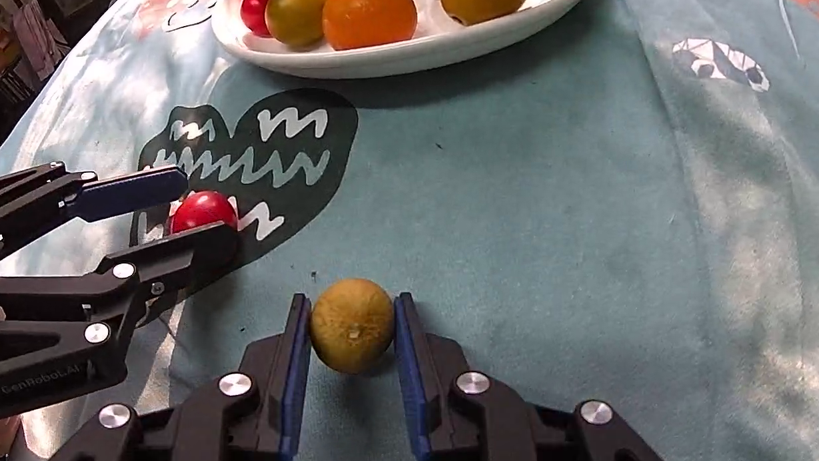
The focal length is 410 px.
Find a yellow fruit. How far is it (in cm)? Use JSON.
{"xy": [351, 325], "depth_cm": 10.7}
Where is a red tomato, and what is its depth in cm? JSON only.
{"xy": [206, 208], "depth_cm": 15.9}
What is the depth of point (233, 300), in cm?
15.7
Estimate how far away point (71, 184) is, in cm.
15.0
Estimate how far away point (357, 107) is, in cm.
19.1
